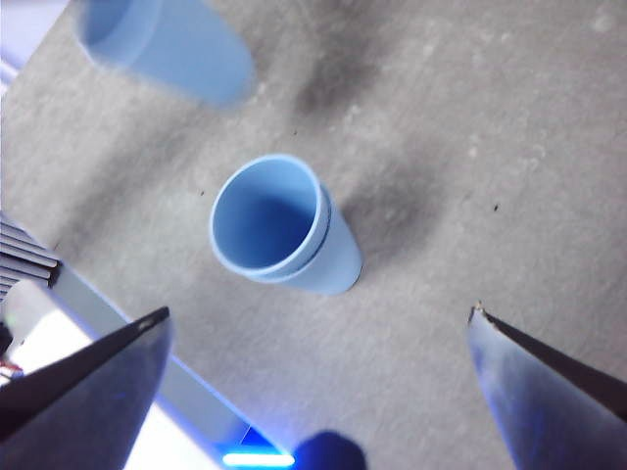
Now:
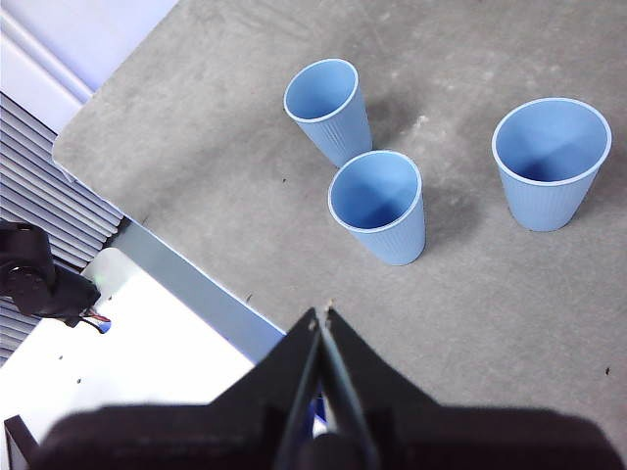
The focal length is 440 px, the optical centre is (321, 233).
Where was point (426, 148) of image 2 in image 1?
[358, 147]
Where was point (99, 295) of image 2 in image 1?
[11, 339]
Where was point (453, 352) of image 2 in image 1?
[389, 407]
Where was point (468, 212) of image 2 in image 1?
[406, 228]
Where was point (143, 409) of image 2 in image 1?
on the gripper
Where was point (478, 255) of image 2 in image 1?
[417, 282]
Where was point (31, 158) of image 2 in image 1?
out of view
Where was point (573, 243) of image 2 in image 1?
[528, 266]
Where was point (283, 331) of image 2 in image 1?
[202, 381]
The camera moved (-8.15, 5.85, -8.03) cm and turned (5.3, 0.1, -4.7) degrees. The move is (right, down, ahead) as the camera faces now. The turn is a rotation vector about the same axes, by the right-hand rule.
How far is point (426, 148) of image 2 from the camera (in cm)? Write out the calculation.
In image 1: (358, 147)
Lens distortion: small
Without the rotation = (358, 147) rotated by (-5.3, -0.1, 4.7) degrees = (362, 192)
Shift in x = 362 - 426 = -64 px
Pixels from centre = 362 - 321 = 41 px
Depth = (focal length × move right - pixels from centre × move ahead) / shift = (440 × (-8.15) - 41 × (-8.03)) / (-64) = (-3586 - (-329.23)) / (-64) = -3256.77 / (-64) = 50.9 cm
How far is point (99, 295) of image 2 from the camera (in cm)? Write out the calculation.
In image 1: (11, 339)
Lens distortion: small
Without the rotation = (11, 339) rotated by (-5.3, -0.1, 4.7) degrees = (-7, 356)
Shift in x = -7 - 99 = -106 px
Pixels from centre = -7 - 321 = -328 px
Depth = (focal length × move right - pixels from centre × move ahead) / shift = (440 × (-8.15) - (-328) × (-8.03)) / (-106) = (-3586 - 2633.84) / (-106) = -6219.84 / (-106) = 58.7 cm
